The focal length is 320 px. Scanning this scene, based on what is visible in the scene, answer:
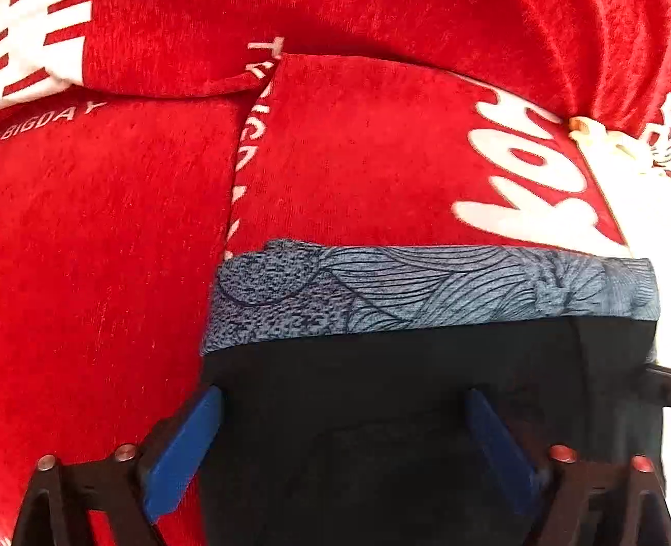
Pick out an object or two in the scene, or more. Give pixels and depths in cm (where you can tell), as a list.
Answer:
- blue-grey patterned band (434, 291)
- pants (393, 461): 9.3 cm
- red blanket (83, 254): 16.5 cm

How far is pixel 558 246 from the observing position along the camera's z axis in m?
0.200

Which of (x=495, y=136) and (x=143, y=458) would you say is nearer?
(x=143, y=458)

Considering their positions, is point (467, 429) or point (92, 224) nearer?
point (467, 429)

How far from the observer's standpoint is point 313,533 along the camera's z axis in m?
0.082

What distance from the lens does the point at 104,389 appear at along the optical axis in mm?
139

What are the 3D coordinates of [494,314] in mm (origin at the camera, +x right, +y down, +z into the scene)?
(59, 15, 107)

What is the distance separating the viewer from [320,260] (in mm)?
109

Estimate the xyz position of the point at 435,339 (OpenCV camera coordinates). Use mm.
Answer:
(35, 23, 106)

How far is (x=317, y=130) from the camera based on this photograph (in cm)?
23.4

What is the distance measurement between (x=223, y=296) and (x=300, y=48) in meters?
0.259

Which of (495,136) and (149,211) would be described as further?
(495,136)

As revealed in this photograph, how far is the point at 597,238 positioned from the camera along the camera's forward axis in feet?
0.690

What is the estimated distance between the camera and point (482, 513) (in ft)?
0.264

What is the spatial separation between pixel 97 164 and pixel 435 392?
11.04 inches

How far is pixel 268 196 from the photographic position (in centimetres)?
20.9

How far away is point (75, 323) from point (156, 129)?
0.557 feet

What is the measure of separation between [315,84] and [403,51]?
8.9 cm
